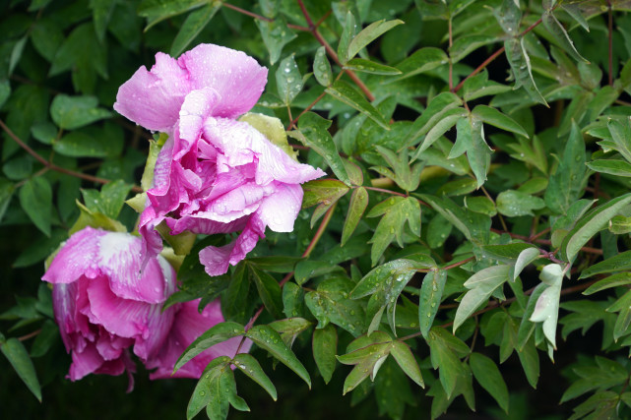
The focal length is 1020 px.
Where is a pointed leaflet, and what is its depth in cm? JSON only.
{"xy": [567, 174], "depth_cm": 79.1}
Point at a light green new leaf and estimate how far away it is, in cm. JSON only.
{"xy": [549, 301], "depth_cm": 64.9}
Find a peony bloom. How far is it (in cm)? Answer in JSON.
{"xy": [213, 152], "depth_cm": 70.6}
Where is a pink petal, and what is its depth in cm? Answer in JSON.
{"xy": [187, 336], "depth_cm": 81.9}
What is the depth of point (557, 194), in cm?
79.5
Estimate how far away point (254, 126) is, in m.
0.74
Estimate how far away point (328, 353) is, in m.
0.76
